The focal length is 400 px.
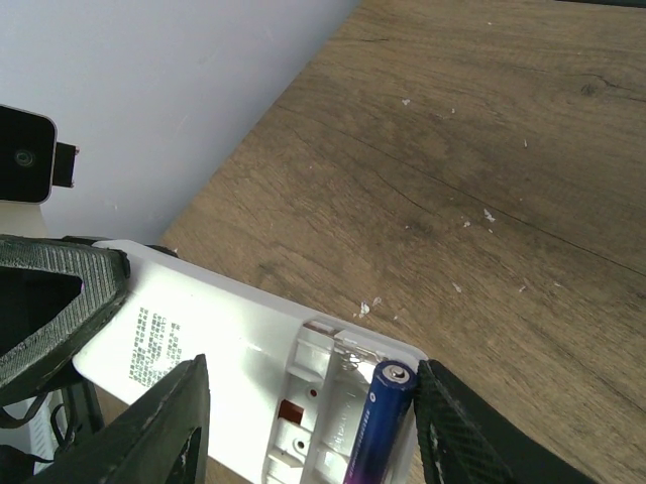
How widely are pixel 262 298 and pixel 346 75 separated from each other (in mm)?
487

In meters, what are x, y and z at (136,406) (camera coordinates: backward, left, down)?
(-0.071, 0.034, 0.030)

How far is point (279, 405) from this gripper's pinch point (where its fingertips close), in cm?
2.1

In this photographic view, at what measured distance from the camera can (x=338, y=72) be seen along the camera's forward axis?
54.7cm

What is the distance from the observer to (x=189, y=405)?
2.88 inches

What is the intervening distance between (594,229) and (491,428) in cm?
29.9

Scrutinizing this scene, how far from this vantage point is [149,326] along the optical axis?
129 millimetres

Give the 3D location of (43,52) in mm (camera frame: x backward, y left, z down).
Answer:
(-464, 330, -225)

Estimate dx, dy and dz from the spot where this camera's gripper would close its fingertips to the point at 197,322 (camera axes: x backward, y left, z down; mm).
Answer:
(-26, 40, -10)

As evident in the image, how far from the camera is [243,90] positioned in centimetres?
63.0

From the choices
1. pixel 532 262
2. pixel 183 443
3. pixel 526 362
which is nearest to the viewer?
pixel 183 443

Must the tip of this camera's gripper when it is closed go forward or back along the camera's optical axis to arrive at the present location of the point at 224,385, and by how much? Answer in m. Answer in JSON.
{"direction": "forward", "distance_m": 0.019}

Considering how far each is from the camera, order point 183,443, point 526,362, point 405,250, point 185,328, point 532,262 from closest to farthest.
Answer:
1. point 183,443
2. point 185,328
3. point 526,362
4. point 532,262
5. point 405,250

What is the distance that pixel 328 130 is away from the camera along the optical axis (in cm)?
50.5

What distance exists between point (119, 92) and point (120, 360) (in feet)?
1.67

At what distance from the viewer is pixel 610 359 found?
0.26m

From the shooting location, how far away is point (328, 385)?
4.04 inches

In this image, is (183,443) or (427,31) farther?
(427,31)

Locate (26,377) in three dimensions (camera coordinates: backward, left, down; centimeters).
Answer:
(-13.7, 10.4, 4.8)

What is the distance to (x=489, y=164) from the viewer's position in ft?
1.21

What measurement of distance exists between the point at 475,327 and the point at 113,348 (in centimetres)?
26.5

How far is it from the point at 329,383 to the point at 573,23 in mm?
454

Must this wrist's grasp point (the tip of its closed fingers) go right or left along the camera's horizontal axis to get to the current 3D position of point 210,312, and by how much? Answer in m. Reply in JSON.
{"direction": "left", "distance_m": 0.035}

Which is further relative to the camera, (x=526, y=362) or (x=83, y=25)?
(x=83, y=25)

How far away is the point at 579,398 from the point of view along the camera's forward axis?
10.20 inches

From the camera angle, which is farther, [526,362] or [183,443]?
[526,362]

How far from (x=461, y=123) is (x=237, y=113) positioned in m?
0.38
